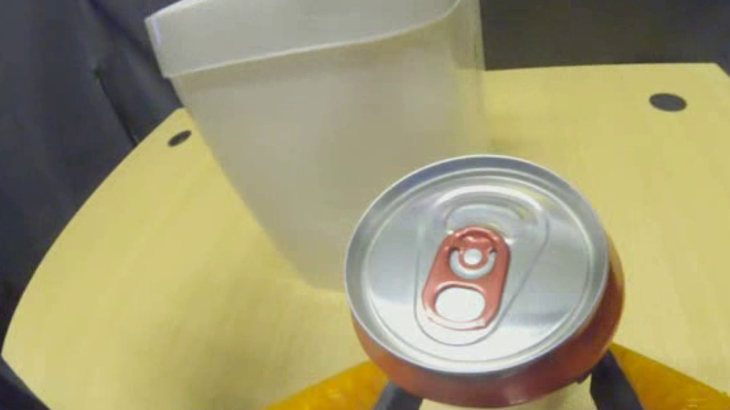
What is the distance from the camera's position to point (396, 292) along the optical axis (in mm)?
101

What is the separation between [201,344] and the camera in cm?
36.7

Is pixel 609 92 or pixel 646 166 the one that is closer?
pixel 646 166

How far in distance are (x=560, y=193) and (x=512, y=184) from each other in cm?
1.3

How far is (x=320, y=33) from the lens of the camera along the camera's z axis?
0.613 feet

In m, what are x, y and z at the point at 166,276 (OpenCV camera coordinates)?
(-0.243, 0.092, 0.463)

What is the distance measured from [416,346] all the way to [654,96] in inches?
21.64

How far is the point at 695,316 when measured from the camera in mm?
232

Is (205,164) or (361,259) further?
(205,164)

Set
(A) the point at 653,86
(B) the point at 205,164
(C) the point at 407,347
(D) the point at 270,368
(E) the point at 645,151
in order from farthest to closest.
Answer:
(B) the point at 205,164, (A) the point at 653,86, (E) the point at 645,151, (D) the point at 270,368, (C) the point at 407,347

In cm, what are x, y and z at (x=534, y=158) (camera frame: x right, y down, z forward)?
(17.8, -5.8, 42.9)

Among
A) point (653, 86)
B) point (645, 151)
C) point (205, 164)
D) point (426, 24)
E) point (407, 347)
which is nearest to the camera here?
point (407, 347)

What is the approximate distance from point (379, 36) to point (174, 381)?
1.202ft

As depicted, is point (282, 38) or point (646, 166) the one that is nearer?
point (282, 38)

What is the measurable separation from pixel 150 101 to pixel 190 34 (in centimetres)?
89.3

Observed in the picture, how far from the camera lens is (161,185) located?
25.38 inches

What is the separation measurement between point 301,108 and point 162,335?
12.68 inches

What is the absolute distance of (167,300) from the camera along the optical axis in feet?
1.412

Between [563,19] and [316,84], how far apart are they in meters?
0.512

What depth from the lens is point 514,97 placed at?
21.31 inches

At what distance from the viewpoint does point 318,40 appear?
0.621 ft

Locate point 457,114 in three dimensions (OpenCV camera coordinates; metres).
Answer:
(0.049, -0.056, 0.226)

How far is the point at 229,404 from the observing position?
308mm
